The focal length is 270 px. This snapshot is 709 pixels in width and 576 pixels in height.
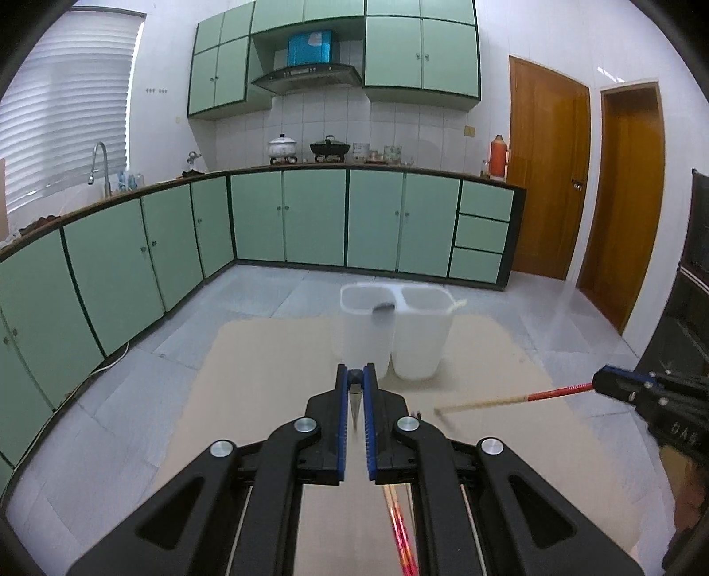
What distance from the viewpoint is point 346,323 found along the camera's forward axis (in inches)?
13.21

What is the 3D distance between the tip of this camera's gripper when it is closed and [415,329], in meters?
0.220

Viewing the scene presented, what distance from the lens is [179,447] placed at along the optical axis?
0.247 m

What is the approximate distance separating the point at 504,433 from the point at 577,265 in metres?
2.642

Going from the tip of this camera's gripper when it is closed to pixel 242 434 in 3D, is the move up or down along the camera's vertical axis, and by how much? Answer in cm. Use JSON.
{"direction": "down", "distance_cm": 12.8}

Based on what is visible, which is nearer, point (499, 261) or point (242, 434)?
point (242, 434)

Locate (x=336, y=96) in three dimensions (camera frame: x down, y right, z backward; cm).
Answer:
(-170.4, -15.3, -178.6)

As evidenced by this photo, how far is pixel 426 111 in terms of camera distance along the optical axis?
1.730 metres

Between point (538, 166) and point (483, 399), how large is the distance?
234.5cm

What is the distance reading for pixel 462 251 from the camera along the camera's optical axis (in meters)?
1.720

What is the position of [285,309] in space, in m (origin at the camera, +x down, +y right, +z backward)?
(0.044, -0.394, -1.522)

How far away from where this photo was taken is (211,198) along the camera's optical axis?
1624 millimetres

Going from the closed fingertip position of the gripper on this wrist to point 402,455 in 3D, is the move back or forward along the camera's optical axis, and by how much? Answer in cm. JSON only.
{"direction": "back", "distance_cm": 6.5}

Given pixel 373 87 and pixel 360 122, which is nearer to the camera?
pixel 373 87

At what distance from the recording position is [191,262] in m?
1.532

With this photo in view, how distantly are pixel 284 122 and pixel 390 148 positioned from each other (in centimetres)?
109.1

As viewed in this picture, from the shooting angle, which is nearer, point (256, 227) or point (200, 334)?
point (200, 334)

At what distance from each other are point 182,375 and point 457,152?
2370mm

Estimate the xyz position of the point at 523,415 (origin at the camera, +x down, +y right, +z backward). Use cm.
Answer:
(16.3, 24.1, -30.7)

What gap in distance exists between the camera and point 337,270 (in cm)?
198.3

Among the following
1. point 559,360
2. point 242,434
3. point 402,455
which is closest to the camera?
point 402,455

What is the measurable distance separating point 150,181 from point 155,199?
2.271ft

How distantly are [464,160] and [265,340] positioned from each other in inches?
84.14

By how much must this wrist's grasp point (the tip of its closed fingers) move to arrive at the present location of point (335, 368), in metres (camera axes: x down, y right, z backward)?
(0.067, -0.029, -0.269)

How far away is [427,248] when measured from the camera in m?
1.764

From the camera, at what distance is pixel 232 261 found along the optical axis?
2059mm

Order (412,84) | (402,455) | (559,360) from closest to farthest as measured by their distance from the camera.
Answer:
(402,455), (559,360), (412,84)
